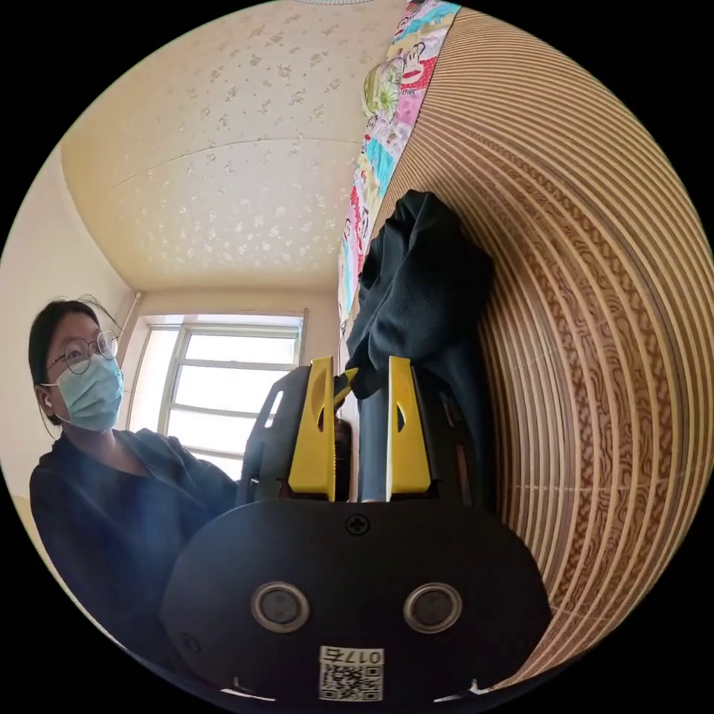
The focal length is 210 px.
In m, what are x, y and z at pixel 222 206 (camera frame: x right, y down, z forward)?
(-1.012, -1.173, 1.102)

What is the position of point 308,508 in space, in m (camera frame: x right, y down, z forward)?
(-0.013, 0.039, 0.048)

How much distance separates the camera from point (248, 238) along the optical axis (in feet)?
4.706

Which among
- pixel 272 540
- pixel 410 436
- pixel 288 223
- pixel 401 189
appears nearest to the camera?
pixel 272 540

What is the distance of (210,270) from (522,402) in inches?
96.38

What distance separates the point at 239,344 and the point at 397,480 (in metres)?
2.402

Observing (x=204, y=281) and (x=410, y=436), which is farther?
(x=204, y=281)

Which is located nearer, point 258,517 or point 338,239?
point 258,517

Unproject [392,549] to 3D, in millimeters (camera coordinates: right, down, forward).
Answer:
(9, 45, 39)

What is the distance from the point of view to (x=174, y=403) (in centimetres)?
169.0

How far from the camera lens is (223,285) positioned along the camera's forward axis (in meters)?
1.918

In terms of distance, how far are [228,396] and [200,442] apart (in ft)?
1.863

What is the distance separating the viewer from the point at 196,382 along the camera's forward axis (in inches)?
72.30

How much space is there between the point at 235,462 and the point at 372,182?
7.430 feet

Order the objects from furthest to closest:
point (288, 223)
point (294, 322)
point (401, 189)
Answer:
point (294, 322) > point (288, 223) > point (401, 189)

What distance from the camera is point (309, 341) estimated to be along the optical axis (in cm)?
190.4

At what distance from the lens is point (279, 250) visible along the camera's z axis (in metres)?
1.596

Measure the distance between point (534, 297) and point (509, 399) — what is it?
85 millimetres

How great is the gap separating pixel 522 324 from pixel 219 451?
7.442ft

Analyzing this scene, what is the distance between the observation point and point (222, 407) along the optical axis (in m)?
1.802

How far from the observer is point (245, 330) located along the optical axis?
81.86 inches

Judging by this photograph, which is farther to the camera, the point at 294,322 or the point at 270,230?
the point at 294,322

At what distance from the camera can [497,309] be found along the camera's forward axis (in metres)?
0.164
